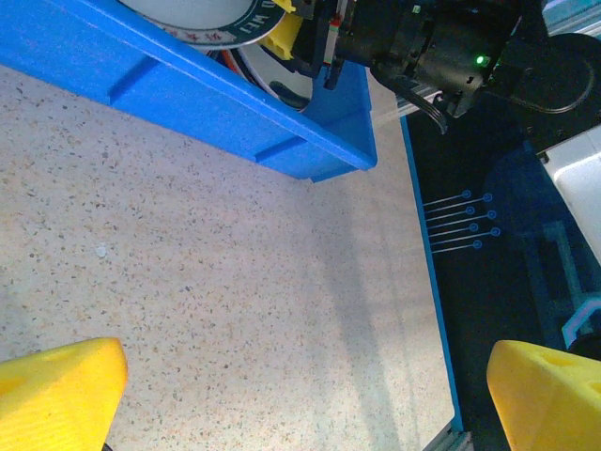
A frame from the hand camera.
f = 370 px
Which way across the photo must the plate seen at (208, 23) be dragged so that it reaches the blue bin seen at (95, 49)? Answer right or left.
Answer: Left.
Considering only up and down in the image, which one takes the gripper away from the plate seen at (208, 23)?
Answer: Down.
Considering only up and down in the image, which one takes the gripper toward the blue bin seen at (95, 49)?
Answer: Up.
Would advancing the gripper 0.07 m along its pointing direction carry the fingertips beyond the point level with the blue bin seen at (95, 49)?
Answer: No.
